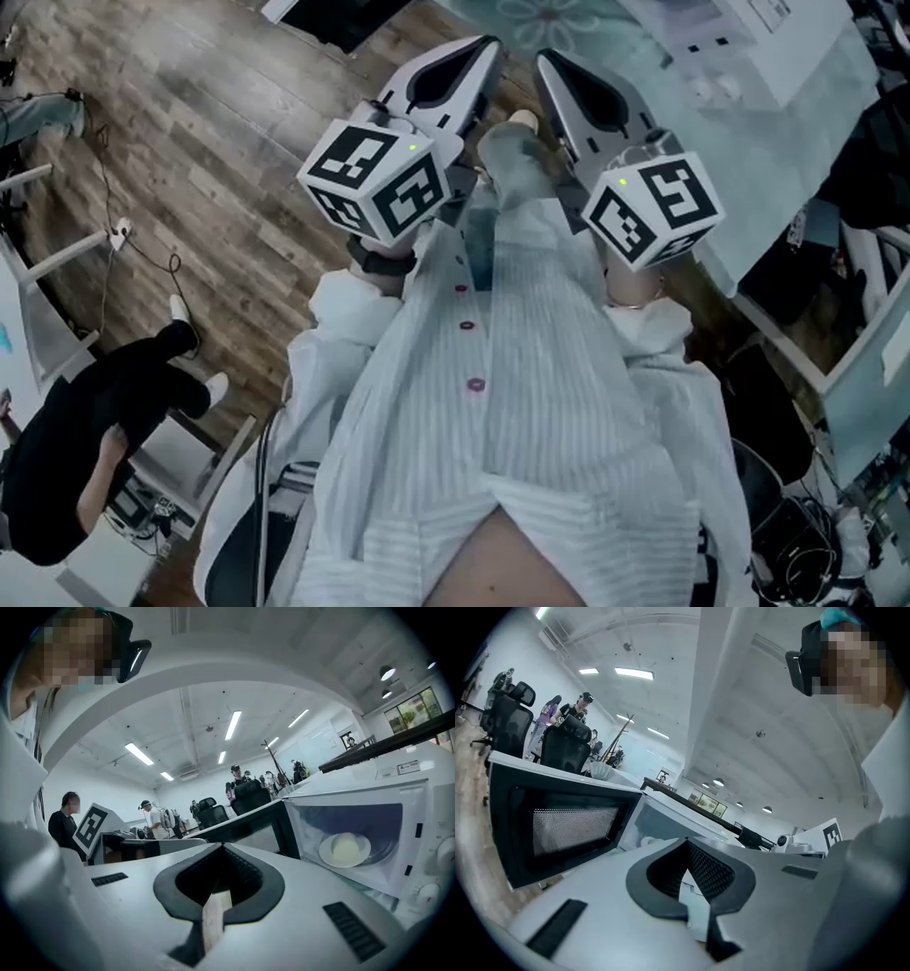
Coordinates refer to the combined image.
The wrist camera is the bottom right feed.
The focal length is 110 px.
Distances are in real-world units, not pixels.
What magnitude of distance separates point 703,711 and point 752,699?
162.9 cm

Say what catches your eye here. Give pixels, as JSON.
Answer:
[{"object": "open door", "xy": [561, 827]}]

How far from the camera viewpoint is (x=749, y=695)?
1742mm

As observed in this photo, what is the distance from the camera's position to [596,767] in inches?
46.67

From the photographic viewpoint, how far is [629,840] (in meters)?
0.364

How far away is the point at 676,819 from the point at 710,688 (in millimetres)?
1405

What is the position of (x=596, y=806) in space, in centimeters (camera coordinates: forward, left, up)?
(19.8, 18.9, -4.2)

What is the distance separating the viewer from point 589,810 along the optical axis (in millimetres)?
184

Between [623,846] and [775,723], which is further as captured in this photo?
[775,723]

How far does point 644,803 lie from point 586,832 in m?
0.206

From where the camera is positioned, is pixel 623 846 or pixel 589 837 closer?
pixel 589 837

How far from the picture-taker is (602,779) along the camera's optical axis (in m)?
1.257

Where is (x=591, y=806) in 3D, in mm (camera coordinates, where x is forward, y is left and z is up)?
(184, 190, -40)

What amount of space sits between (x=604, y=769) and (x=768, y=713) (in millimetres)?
3501

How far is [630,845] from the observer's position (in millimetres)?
357

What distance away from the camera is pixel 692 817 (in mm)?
404

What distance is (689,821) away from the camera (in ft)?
1.157

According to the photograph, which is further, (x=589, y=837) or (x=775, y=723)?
(x=775, y=723)
